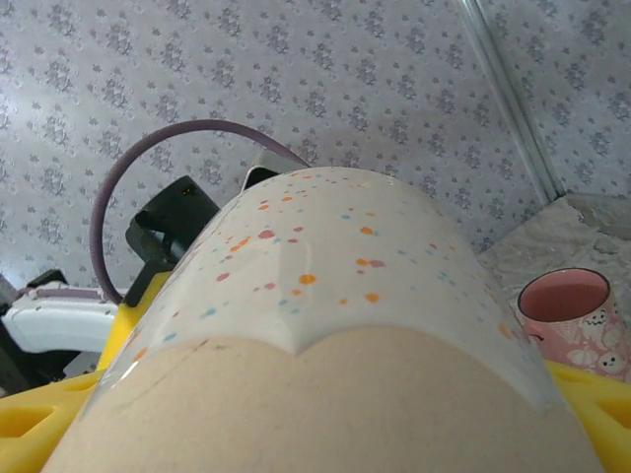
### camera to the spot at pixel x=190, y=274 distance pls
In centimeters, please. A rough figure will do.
8

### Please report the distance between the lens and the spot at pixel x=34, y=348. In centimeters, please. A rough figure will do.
40

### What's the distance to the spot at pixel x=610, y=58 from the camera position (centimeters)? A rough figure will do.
57

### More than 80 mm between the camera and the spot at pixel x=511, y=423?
No.

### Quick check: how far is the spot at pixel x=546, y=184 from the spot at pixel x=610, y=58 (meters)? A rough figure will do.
0.30

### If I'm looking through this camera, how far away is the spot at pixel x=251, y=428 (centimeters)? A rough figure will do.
5

